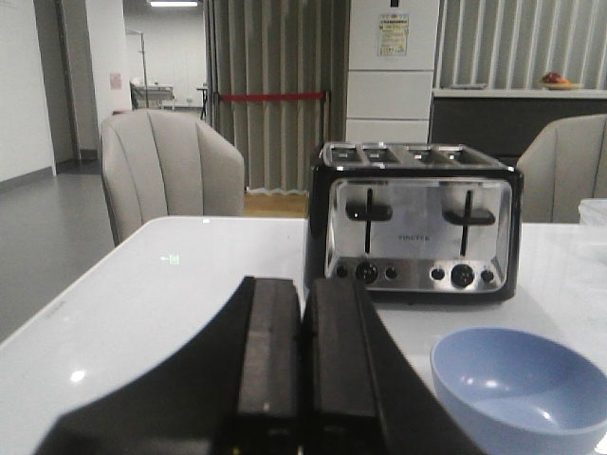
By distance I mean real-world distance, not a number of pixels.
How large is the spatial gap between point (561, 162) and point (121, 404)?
1818 mm

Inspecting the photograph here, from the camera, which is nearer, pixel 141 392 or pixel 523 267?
pixel 141 392

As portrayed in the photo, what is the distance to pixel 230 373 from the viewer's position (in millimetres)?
78

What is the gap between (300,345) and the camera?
9.4 cm

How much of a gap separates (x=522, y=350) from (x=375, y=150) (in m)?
0.363

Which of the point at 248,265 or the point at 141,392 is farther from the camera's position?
the point at 248,265

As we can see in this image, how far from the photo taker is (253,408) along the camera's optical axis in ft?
0.234

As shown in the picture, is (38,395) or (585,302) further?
(585,302)

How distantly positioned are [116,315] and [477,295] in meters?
0.437

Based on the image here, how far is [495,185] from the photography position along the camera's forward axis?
0.541 m

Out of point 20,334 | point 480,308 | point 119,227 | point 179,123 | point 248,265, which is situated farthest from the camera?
point 179,123

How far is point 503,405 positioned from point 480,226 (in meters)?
0.214

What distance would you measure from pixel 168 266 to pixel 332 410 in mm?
669

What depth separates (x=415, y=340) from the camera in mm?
515

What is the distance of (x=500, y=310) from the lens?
1.920 ft

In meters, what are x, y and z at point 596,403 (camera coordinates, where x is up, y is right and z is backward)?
(-0.152, 0.224, -0.359)

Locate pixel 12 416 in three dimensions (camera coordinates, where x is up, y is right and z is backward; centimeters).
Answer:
(-17.7, -24.5, -39.3)

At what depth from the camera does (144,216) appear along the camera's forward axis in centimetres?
156.2

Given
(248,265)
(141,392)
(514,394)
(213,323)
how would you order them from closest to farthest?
1. (141,392)
2. (213,323)
3. (514,394)
4. (248,265)

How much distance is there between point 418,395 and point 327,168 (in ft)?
1.605

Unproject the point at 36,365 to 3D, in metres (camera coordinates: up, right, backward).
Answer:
(-0.157, -0.264, -0.463)

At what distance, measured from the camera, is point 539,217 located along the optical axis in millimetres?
1650

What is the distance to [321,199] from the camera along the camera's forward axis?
561 mm
